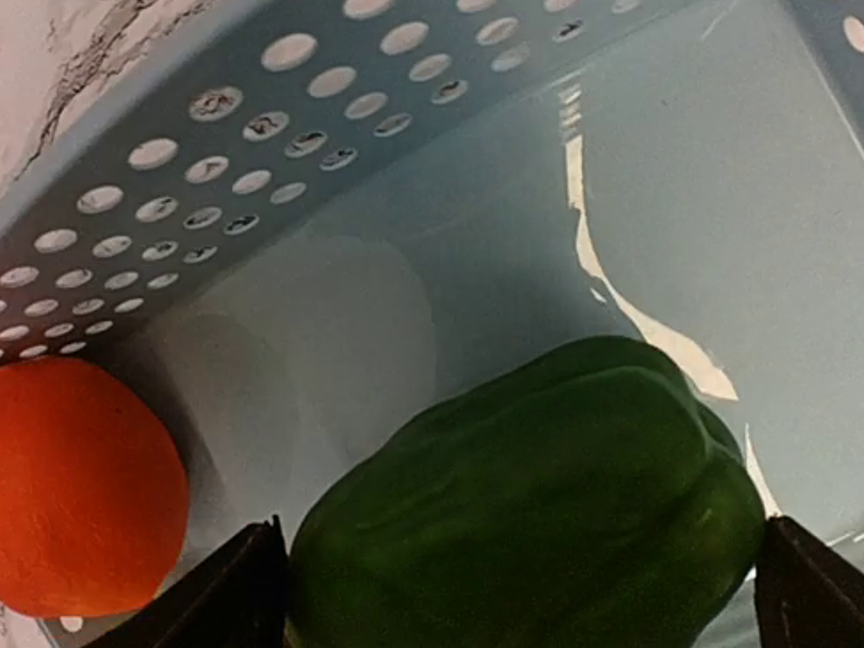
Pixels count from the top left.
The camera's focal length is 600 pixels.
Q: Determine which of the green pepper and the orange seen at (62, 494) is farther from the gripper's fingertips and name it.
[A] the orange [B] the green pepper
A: A
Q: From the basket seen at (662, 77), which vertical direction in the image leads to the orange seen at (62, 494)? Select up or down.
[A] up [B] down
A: B
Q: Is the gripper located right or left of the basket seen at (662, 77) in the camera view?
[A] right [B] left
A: B
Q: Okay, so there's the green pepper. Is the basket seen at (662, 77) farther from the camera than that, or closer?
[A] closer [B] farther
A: B
